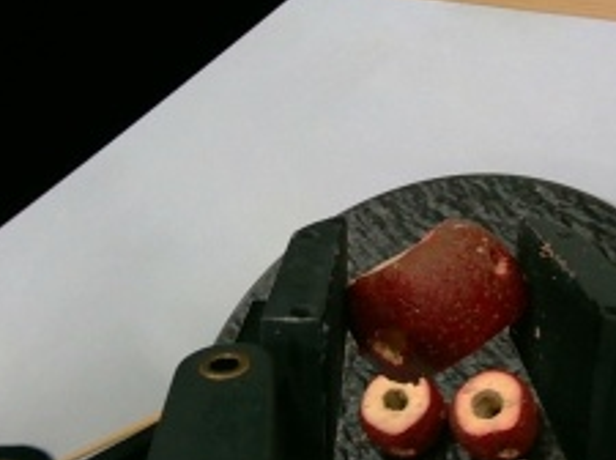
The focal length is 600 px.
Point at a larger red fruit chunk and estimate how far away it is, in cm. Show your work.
Location: (433, 297)
Endpoints: (368, 346), (508, 251)
Span in the image = sqrt((508 - 368)^2 + (346 - 251)^2) = 169 px
True span: about 2.6 cm
Distance = focal length * true span / span in the image = 600 * 2.6 / 169 = 9.2 cm
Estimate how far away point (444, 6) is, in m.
0.459
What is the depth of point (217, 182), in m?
0.416
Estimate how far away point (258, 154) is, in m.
0.421
